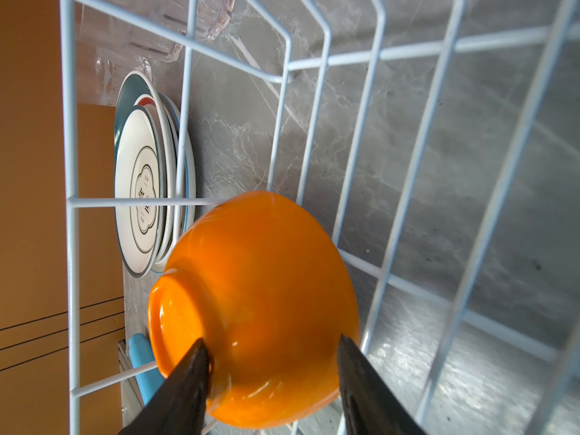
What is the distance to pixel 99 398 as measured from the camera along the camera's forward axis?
55.7 cm

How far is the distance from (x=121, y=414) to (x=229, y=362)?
771 mm

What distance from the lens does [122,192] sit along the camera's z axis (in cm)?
32.3

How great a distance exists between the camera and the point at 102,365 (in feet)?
1.814

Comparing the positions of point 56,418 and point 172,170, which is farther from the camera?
point 56,418

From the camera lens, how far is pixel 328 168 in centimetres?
14.6

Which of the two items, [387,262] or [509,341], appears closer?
[509,341]

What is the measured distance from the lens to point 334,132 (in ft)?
0.467

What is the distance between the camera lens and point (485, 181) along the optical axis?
10.0 centimetres

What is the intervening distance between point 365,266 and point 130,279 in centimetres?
49.0

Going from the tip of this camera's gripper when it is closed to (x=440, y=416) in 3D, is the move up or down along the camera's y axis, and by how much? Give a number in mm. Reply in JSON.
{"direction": "down", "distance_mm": 36}

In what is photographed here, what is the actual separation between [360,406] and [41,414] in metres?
0.749

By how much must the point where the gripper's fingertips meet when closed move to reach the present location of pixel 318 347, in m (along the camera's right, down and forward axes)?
(0.018, 0.000, 0.003)

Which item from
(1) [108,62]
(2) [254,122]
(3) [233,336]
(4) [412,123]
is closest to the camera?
(3) [233,336]

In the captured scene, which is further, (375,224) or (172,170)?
(172,170)

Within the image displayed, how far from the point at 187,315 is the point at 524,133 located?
139mm

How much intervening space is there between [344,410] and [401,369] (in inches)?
2.04

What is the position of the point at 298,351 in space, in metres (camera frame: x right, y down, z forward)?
(0.003, 0.048, 0.095)

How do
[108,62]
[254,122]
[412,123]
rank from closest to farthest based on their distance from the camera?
1. [412,123]
2. [254,122]
3. [108,62]

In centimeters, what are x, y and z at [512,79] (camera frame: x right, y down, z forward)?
(8.0, -4.7, 9.3)

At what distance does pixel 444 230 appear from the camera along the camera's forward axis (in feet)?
0.361

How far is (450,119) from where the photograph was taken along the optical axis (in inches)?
4.15

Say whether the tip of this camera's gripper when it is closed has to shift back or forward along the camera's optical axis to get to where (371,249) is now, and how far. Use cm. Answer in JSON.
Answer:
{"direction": "forward", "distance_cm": 3.7}

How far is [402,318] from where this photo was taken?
125 mm

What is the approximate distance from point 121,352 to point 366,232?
669mm

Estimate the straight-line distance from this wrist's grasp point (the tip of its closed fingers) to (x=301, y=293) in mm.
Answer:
23

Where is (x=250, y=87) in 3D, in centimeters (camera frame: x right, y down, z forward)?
(-3.2, -9.6, 18.8)
